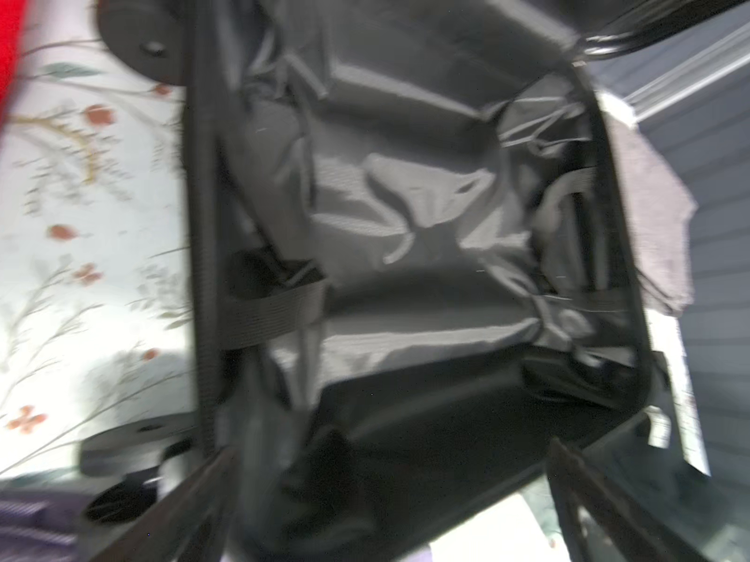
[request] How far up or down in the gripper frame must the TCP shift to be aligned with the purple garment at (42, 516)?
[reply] 7.7 cm down
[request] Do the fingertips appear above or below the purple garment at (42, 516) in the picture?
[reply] above
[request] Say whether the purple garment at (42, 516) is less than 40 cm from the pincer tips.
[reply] yes
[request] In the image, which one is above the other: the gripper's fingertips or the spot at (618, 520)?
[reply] the gripper's fingertips
